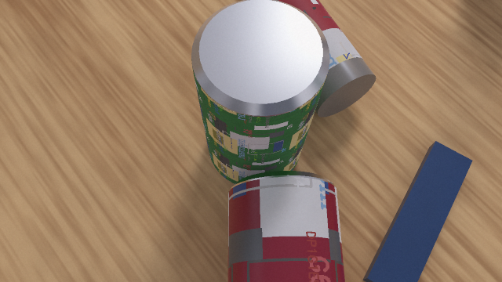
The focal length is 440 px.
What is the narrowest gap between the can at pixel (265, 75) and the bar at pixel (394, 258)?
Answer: 7.5 cm
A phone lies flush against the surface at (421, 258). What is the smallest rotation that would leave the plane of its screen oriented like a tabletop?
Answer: 0 degrees
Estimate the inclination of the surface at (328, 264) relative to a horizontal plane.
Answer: 38 degrees
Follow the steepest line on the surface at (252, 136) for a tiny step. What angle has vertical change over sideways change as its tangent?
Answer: 90 degrees
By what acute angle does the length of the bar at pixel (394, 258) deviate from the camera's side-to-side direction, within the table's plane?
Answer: 58 degrees
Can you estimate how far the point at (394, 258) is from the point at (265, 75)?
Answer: 15.5 cm
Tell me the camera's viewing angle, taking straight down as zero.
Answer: 23 degrees
